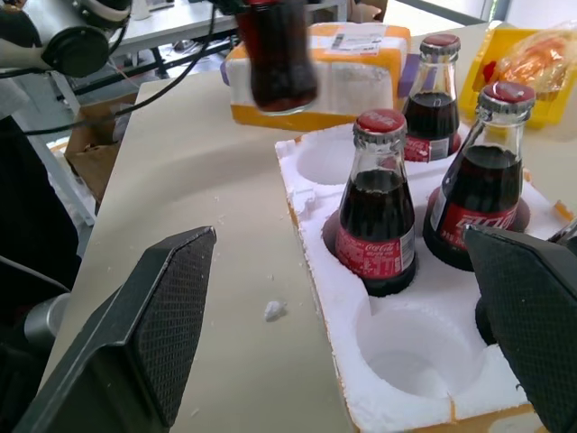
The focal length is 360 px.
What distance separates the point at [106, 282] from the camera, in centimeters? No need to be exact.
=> 37 centimeters from the camera.
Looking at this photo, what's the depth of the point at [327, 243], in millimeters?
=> It's about 262 millimeters away.
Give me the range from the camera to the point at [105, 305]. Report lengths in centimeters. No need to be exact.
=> I'd say 6 centimeters.
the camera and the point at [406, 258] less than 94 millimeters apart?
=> no
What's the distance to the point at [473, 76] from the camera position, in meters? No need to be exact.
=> Maybe 0.52 meters.
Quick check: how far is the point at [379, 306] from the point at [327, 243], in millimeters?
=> It comes to 57 millimeters.
